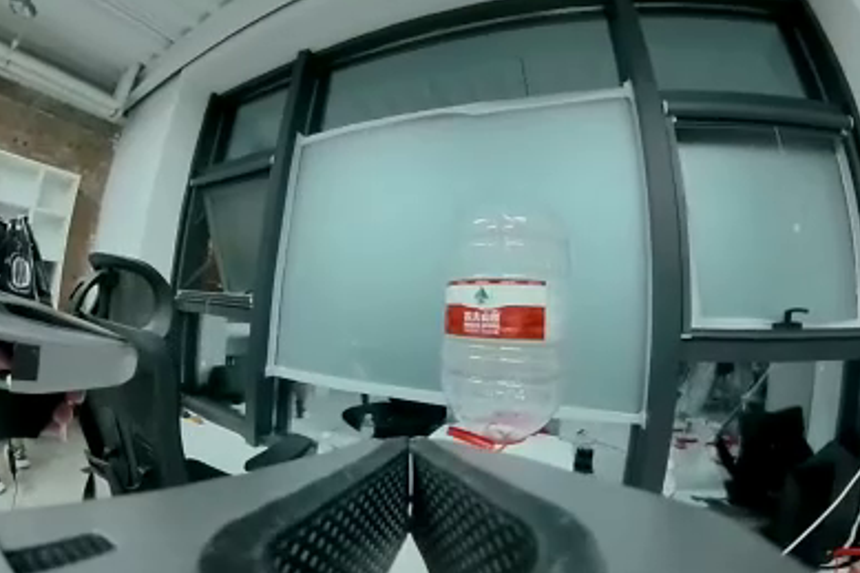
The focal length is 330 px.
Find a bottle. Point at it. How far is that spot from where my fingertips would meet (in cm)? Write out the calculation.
Where the fingertips would meet: at (396, 425), depth ≈ 10.7 cm
Bottle: at (502, 319), depth ≈ 52.8 cm
Forward = object depth - fingertip depth = 52.8 - 10.7 = 42.1 cm
Right of the fingertips ≈ 14.6 cm
Down from the fingertips ≈ 3.0 cm
Total distance = sqrt(forward^2 + right^2 + down^2) = sqrt(42.1^2 + 14.6^2 + 3.0^2) = 44.7 cm
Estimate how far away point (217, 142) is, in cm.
203.9
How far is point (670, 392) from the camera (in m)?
0.83
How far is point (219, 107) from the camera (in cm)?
205.3
